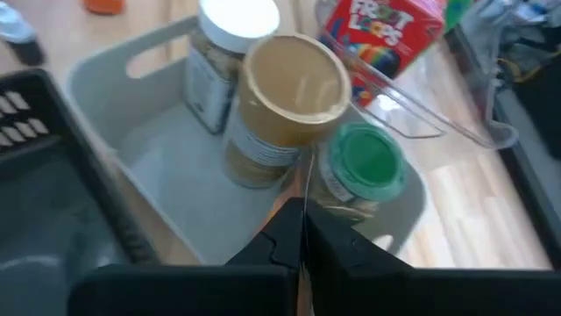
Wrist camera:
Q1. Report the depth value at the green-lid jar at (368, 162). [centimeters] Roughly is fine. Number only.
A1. 14

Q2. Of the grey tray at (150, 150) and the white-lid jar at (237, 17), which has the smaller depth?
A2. white-lid jar

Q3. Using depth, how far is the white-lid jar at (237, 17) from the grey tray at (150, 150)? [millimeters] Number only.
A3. 122

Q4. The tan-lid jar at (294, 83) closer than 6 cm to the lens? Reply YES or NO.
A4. NO

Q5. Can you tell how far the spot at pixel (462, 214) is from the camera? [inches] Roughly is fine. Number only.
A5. 12

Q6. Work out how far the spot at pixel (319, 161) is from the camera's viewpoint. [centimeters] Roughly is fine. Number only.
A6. 14

